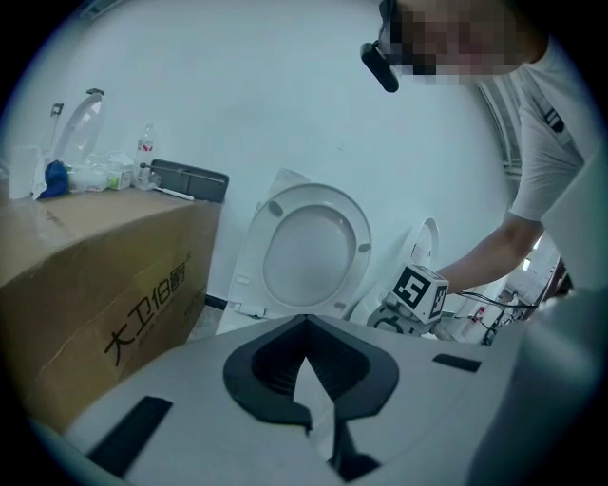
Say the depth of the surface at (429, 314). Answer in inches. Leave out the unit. 6.1
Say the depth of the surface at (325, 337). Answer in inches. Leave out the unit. 3.2
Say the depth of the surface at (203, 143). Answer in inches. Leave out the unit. 18.6
